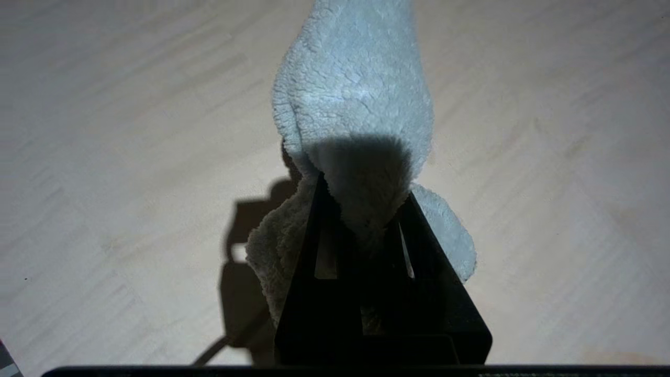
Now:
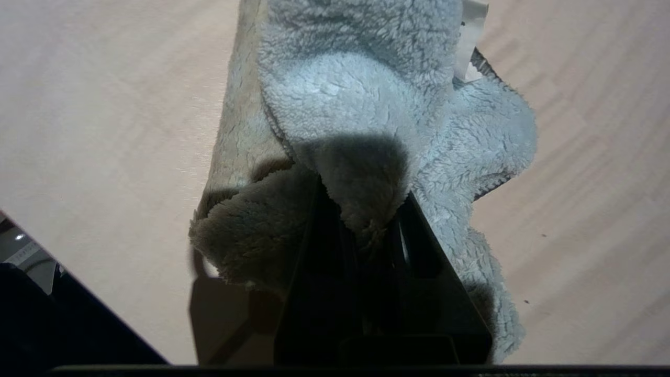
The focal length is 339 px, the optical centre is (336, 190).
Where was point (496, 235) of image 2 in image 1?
out of view
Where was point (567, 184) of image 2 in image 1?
out of view
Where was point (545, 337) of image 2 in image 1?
out of view
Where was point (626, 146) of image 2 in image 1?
out of view
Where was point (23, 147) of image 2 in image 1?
out of view
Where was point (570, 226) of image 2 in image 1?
out of view
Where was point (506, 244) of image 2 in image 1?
out of view
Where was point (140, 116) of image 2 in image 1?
out of view
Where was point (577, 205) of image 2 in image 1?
out of view
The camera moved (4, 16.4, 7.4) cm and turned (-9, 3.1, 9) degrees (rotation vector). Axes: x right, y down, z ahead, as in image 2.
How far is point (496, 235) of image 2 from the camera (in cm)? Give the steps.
In image 1: out of view, so can't triangulate
Depth ≈ 15.2 cm
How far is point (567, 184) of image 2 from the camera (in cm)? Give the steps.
In image 1: out of view, so can't triangulate
Depth ≈ 15.4 cm
